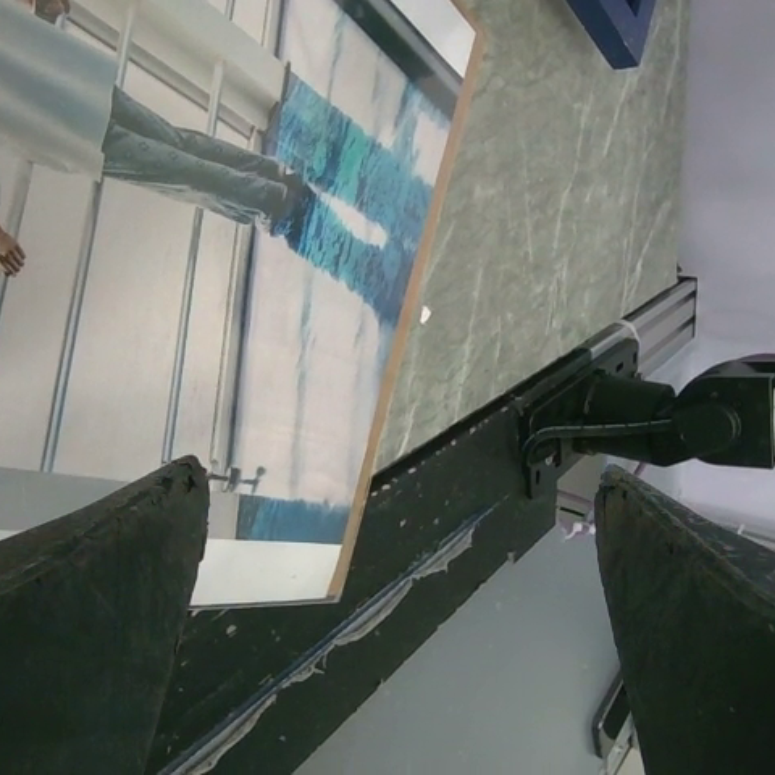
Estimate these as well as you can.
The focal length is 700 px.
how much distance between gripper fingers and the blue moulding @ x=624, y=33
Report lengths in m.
About 0.417m.
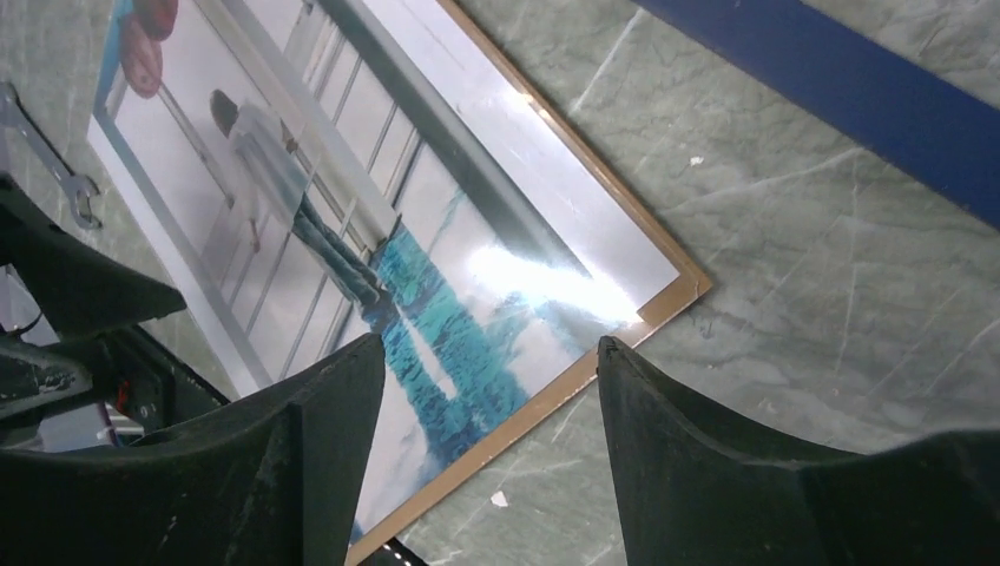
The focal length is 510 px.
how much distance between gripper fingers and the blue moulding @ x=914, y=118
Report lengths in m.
About 0.135m.
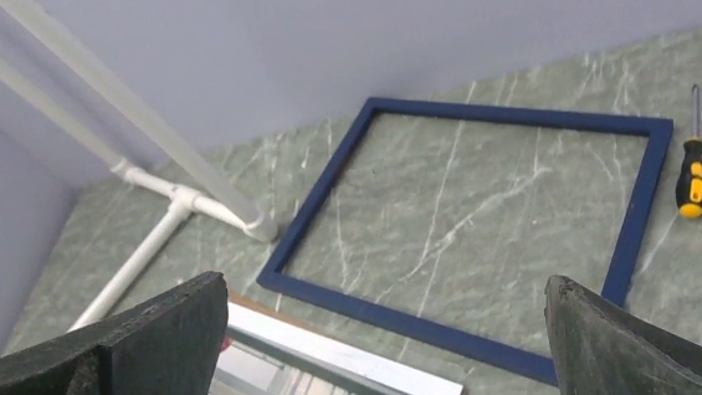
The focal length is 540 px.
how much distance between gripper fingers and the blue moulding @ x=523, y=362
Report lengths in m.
About 0.413m.
